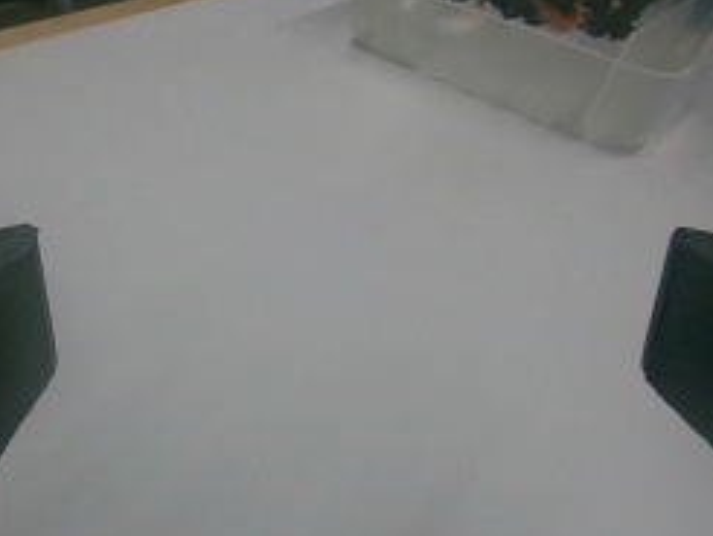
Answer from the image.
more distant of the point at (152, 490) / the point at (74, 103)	The point at (74, 103)
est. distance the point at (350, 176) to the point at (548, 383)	14.5 centimetres
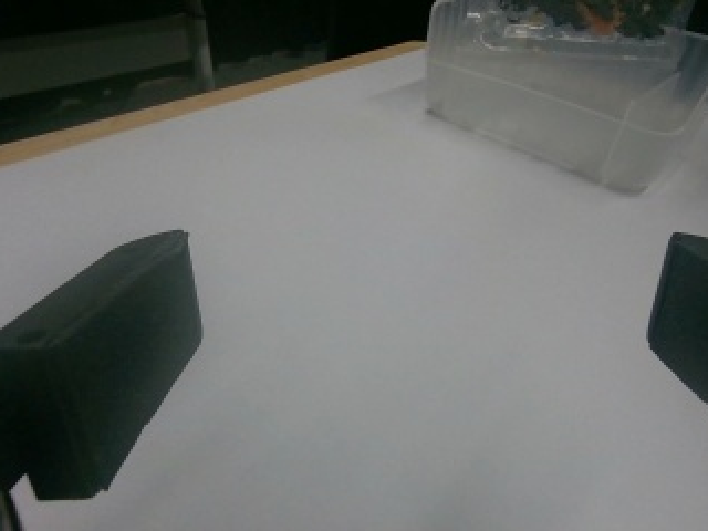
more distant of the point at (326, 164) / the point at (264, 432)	The point at (326, 164)
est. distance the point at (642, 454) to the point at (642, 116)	27.6 centimetres
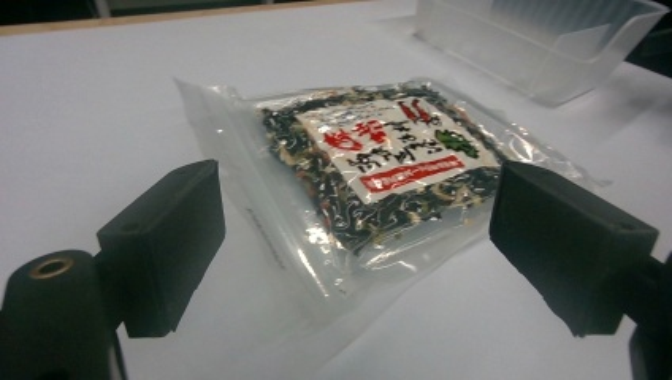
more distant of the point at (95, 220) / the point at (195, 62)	The point at (195, 62)
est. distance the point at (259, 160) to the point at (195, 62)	15.4 centimetres
